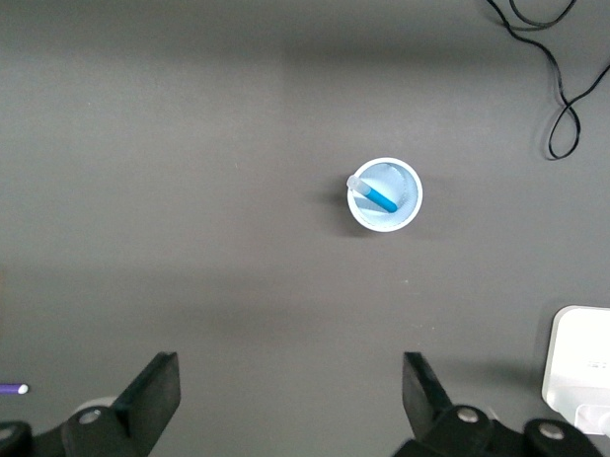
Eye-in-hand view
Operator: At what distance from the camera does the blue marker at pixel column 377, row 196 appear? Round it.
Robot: Roughly 50 cm.
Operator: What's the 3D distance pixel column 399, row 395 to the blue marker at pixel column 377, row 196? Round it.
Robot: Roughly 33 cm.
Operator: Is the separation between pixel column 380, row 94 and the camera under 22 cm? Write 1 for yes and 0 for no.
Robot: 0
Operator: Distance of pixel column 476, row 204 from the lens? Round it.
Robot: Looks like 55 cm.
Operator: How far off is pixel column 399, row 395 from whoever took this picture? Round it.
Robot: I'd say 61 cm.
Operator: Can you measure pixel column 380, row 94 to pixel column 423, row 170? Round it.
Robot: Just about 13 cm.
